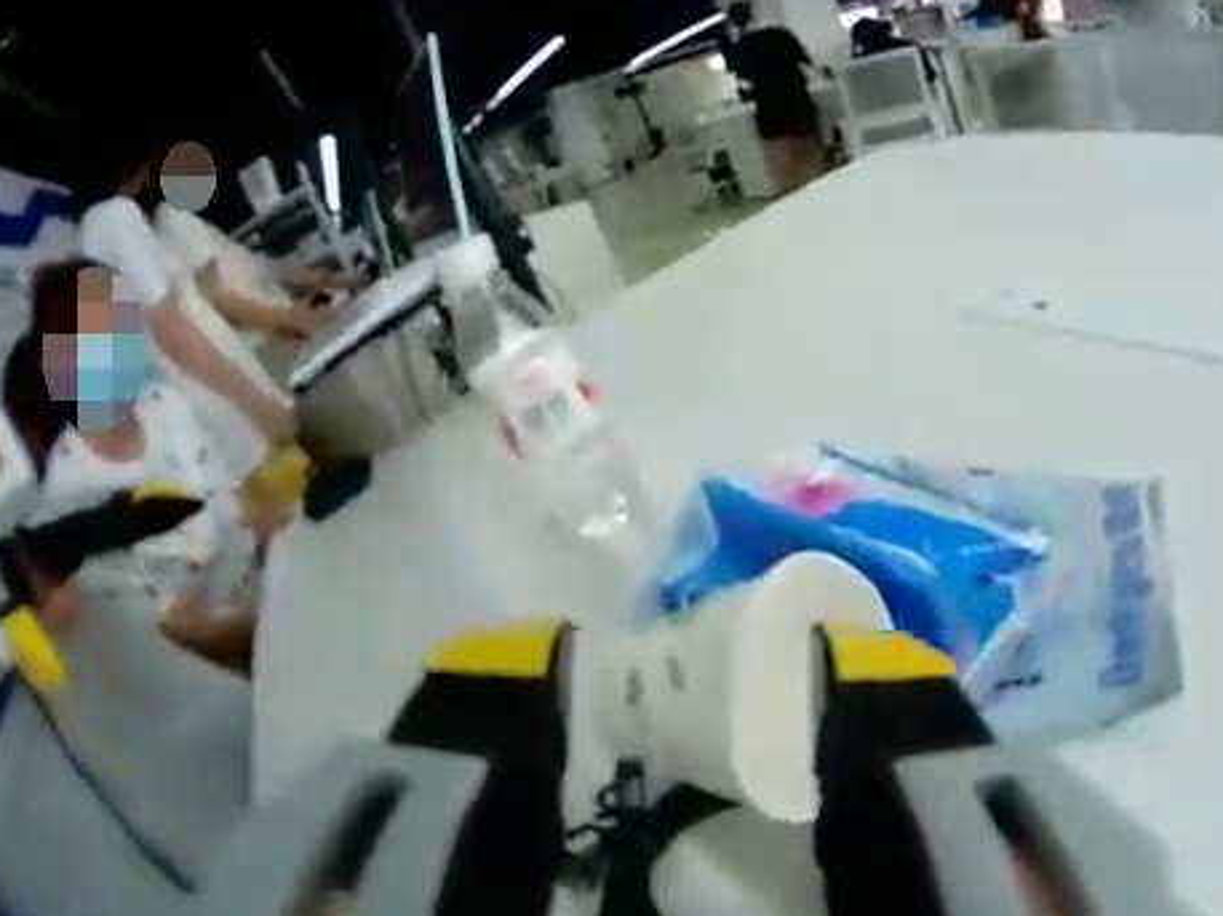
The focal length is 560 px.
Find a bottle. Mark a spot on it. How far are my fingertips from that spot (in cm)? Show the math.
Where the fingertips would meet: at (729, 608), depth ≈ 12.8 cm
Bottle: at (524, 372), depth ≈ 26.4 cm
Forward = object depth - fingertip depth = 26.4 - 12.8 = 13.6 cm
Right of the fingertips ≈ -8.8 cm
Down from the fingertips ≈ -5.9 cm
Total distance = √(forward² + right² + down²) = √(13.6² + (-8.8)² + (-5.9)²) = 17.2 cm
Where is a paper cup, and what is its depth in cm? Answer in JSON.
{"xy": [714, 687], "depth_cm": 11.4}
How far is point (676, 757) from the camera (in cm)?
12.3
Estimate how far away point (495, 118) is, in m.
4.854
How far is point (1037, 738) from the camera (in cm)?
12.3
